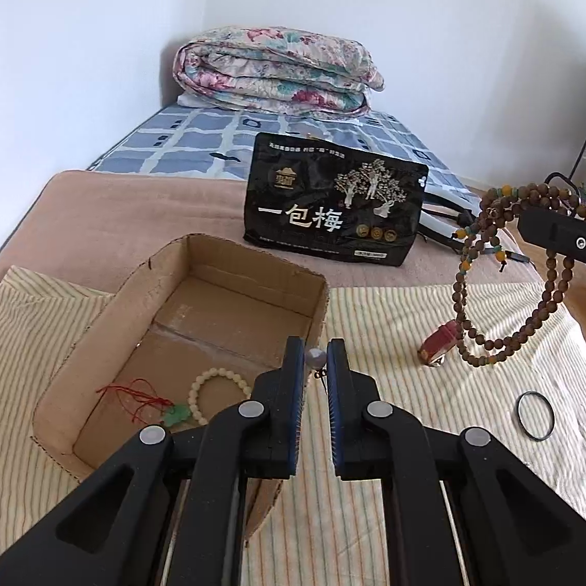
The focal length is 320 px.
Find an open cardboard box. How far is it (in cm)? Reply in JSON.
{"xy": [209, 297], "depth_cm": 33.4}
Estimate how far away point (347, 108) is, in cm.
106.1
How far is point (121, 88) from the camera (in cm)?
62.4
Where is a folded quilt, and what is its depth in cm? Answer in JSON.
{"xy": [276, 69], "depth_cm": 93.7}
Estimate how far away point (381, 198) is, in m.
0.414
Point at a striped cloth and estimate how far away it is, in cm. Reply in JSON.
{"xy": [360, 534], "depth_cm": 18.2}
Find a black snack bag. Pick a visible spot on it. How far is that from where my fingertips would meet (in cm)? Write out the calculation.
Where the fingertips would meet: pixel (311, 349), depth ≈ 13.1 cm
Black snack bag: pixel (337, 199), depth ≈ 41.2 cm
Forward = object depth - fingertip depth = 41.2 - 13.1 = 28.1 cm
Right of the fingertips ≈ 3.3 cm
Down from the fingertips ≈ -12.3 cm
Total distance = √(forward² + right² + down²) = √(28.1² + 3.3² + (-12.3)²) = 30.9 cm
